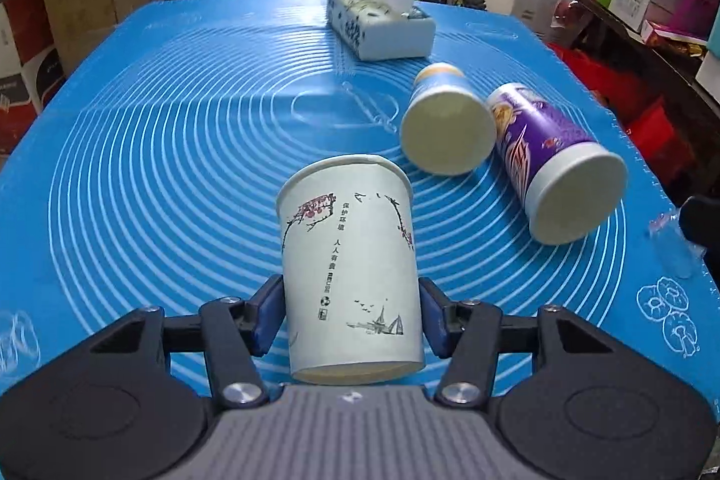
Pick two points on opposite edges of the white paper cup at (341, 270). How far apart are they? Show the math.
True span ~ 5.0 cm
Opposite edges: (283, 275), (416, 265)
Span in pixels = sqrt((416 - 283)**2 + (275 - 265)**2) = 133 px
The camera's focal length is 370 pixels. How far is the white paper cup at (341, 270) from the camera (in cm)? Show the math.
Distance = focal length * true span / span in pixels = 370 * 5.0 / 133 = 13.9 cm
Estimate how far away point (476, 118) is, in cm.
24.7
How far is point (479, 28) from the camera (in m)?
0.521
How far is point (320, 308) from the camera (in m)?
0.122
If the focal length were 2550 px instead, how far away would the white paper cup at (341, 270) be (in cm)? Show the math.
Distance = focal length * true span / span in pixels = 2550 * 5.0 / 133 = 95.9 cm
